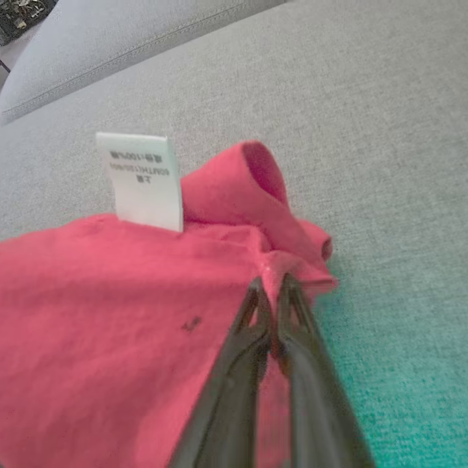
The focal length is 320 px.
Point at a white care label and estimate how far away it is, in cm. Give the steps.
Location: (140, 179)
Edge pixels: (137, 134), (141, 223)
Apparent size = √((141 − 137)² + (223 − 134)²) = 89 px
Real size ≈ 3.1 cm
Depth = focal length × real size / apparent size = 320 × 3.1 / 89 = 11.1 cm
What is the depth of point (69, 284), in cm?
10.8
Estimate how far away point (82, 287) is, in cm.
10.8
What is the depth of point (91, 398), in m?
0.10
